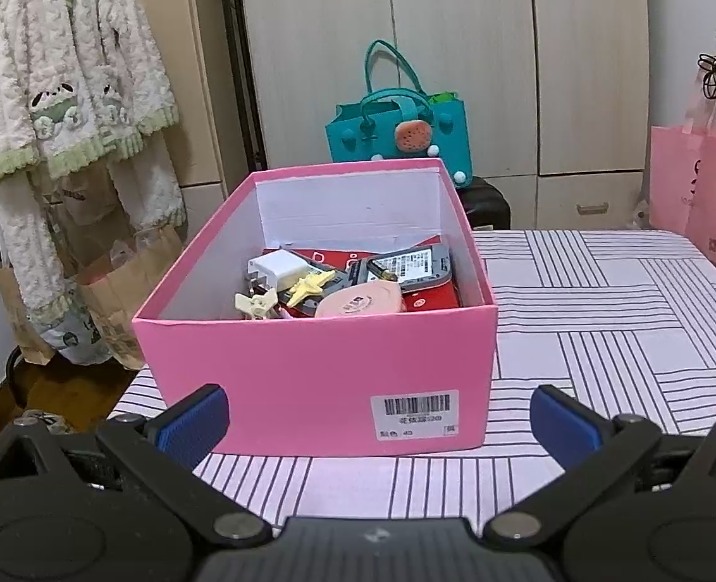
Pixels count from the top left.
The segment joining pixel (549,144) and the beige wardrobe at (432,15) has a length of 0.450m.
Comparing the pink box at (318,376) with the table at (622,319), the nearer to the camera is the pink box.
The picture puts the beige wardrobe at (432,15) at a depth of 0.977m.
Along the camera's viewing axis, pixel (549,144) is 1.137m out.
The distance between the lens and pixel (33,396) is 1.304m.
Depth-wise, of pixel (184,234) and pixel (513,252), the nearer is pixel (513,252).
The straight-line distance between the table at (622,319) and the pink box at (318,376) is 0.288m.
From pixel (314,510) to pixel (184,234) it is 1.256m.
